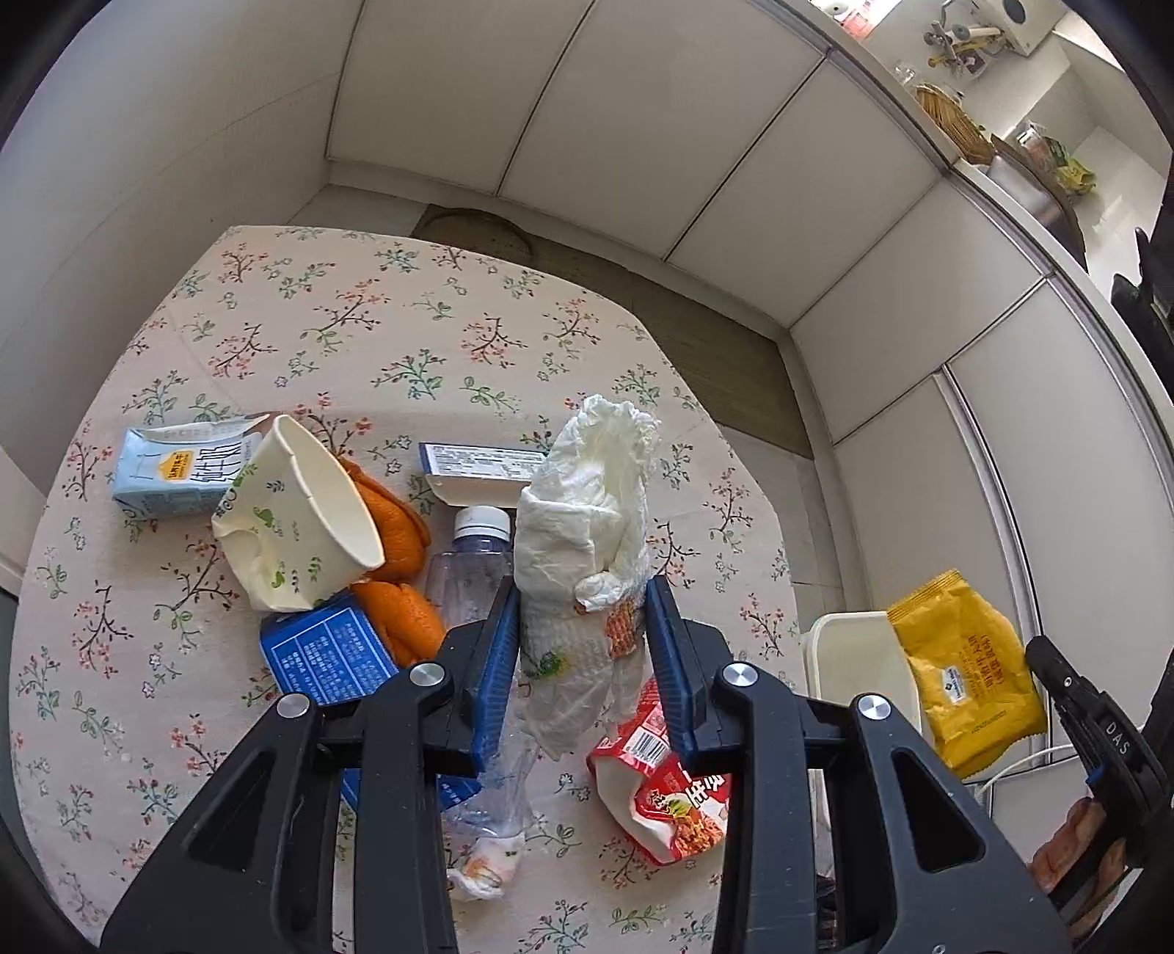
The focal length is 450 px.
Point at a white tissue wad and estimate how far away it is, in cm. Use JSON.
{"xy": [580, 538], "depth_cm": 10.1}
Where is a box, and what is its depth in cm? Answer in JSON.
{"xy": [328, 654], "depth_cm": 16.9}
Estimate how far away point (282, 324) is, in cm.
27.0
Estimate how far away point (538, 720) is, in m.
0.11
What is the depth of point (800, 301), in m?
1.00
